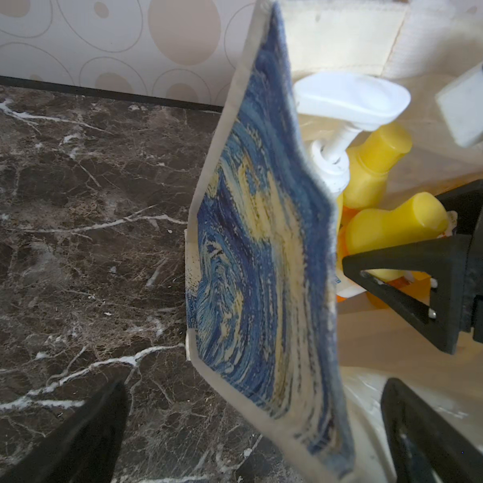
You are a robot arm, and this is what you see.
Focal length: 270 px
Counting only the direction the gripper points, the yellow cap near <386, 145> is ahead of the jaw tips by 0.130 metres.
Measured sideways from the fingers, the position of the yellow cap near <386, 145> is 0.091 metres right.
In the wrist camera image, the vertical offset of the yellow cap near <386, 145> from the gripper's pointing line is 0.059 metres up.
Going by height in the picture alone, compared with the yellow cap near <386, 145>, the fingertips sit lower.
